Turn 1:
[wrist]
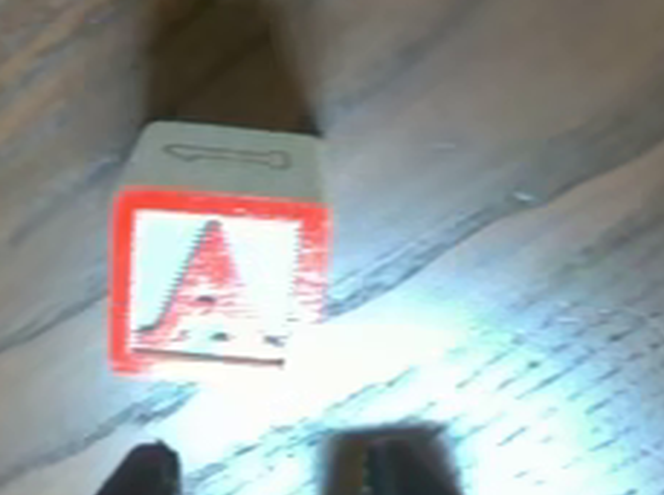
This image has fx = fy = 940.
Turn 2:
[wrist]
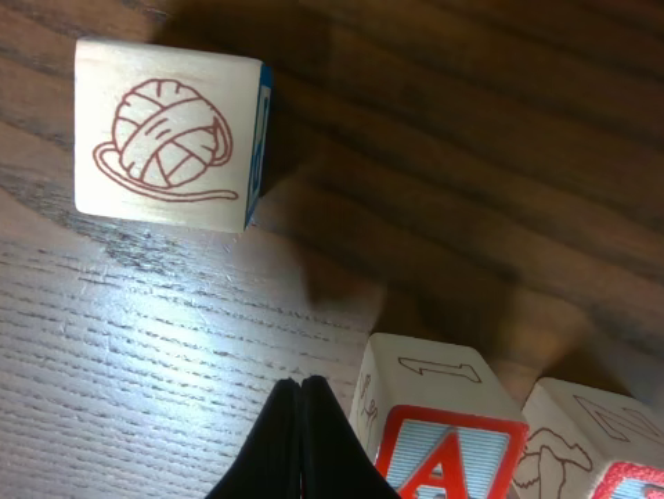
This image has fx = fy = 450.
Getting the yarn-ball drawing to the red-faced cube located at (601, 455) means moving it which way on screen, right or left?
right
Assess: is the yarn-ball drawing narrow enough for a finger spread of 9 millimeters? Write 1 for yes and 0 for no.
0
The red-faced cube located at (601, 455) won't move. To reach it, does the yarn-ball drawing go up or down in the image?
down
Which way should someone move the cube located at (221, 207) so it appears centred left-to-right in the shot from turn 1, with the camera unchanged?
right
